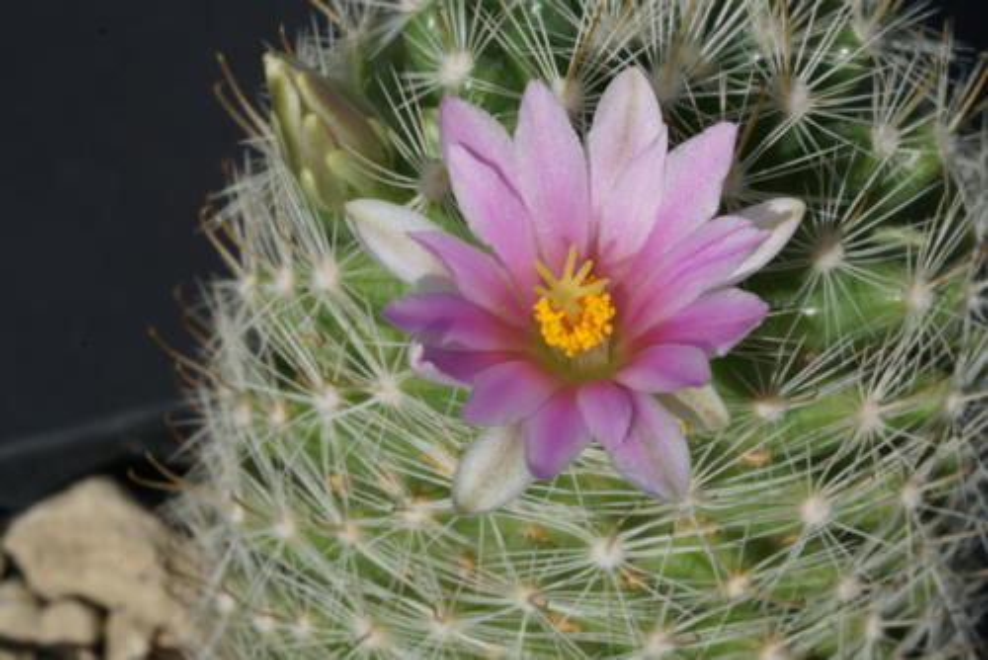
what depth is the flower center at pixel (574,307) at
(a) 71 millimetres
(b) 118 millimetres
Answer:
(b)
What is the direct line distance between the pink flower at pixel (577,283) and the pink petal at pixel (552,174)?
Answer:
6 millimetres
depth from camera for the spot at pixel (803,117)
(a) 134 millimetres
(b) 217 millimetres
Answer:
(a)
Give the depth of the pink flower at pixel (577,283) relative to the camera.
(a) 68 millimetres
(b) 118 millimetres
Answer:
(b)
Could you work out the distance between the spot at pixel (394,481) and the flower center at pixel (574,307)?
(a) 26 millimetres
(b) 80 millimetres
(c) 45 millimetres
(d) 140 millimetres
Answer:
(a)
